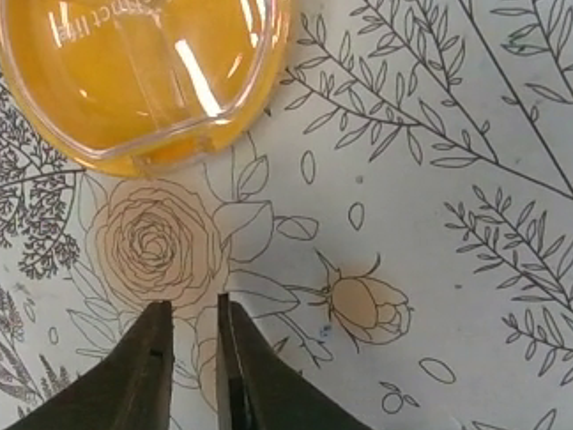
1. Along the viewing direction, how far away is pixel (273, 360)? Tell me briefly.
Pixel (273, 360) has a depth from the camera of 10.8 cm.
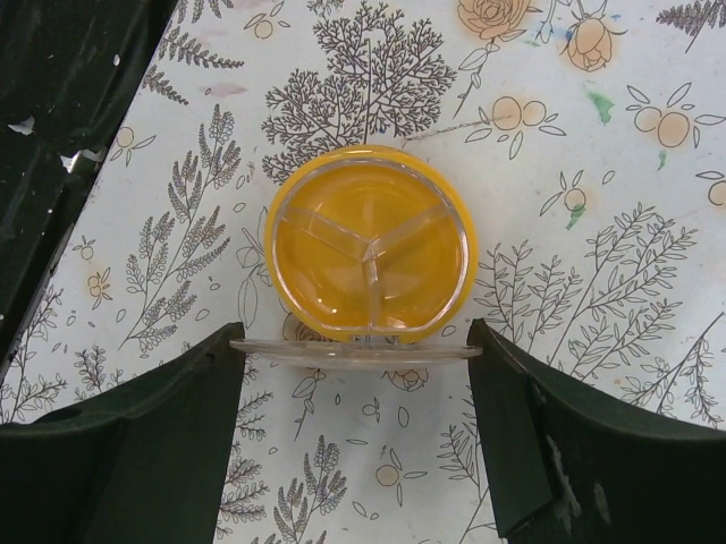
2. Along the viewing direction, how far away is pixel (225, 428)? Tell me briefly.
Pixel (225, 428) has a depth from the camera of 12.0 cm.
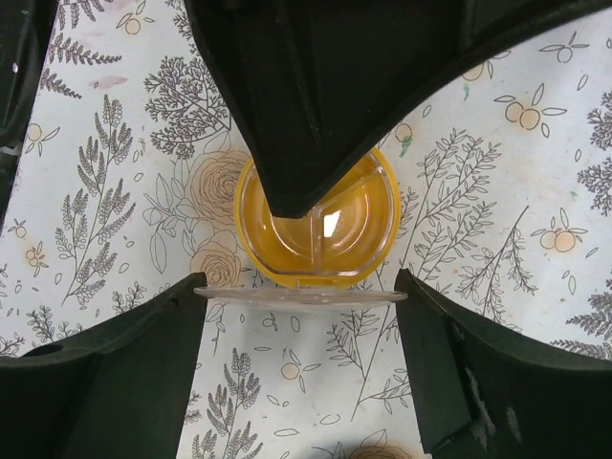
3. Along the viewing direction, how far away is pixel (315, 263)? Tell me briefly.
Pixel (315, 263) has a depth from the camera of 17.3 cm.
